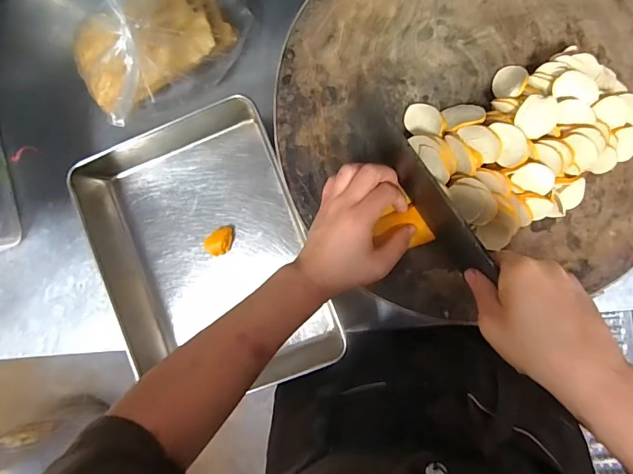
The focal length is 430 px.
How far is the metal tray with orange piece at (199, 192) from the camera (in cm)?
57.5
